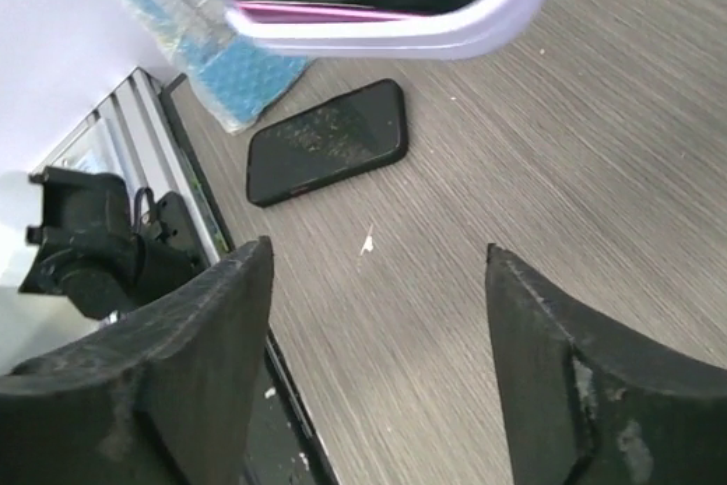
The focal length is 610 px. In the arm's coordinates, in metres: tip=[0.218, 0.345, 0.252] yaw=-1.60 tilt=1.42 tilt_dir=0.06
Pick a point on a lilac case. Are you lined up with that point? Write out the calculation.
Lilac case: pixel (316, 31)
Going straight down, the gripper lands at: (589, 410)
Gap right in the picture ≈ 0.012 m (as if seen from straight overhead; perspective puts the point's pixel left of the landing spot)
Gap up in the picture ≈ 0.030 m
Picture right, in the arm's axes = (cos(yaw), sin(yaw)) = (cos(-1.60), sin(-1.60)) = (-0.029, -1.000)
Picture up, in the arm's axes = (-sin(yaw), cos(yaw)) = (1.000, -0.029)
Move = gap right · picture right + gap up · picture up = 0.012 · (-0.029, -1.000) + 0.030 · (1.000, -0.029) = (0.030, -0.013) m
Target = tip + move = (0.218, 0.345) + (0.030, -0.013) = (0.248, 0.332) m
Distance to move = √(0.030² + (-0.013)²) = 0.033 m
Lined up (within 0.02 m)? 0.033 ≥ 0.02, so no
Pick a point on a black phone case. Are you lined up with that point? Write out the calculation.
Black phone case: pixel (386, 160)
Going straight down, the gripper lands at: (589, 410)
Gap right in the picture ≈ -0.119 m
Gap up in the picture ≈ 0.189 m
Picture right, in the arm's axes = (cos(yaw), sin(yaw)) = (cos(-1.60), sin(-1.60)) = (-0.029, -1.000)
Picture up, in the arm's axes = (-sin(yaw), cos(yaw)) = (1.000, -0.029)
Move = gap right · picture right + gap up · picture up = -0.119 · (-0.029, -1.000) + 0.189 · (1.000, -0.029) = (0.192, 0.114) m
Target = tip + move = (0.218, 0.345) + (0.192, 0.114) = (0.410, 0.459) m
Distance to move = √(0.192² + 0.114²) = 0.223 m
Lined up (within 0.02 m)? 0.223 ≥ 0.02, so no
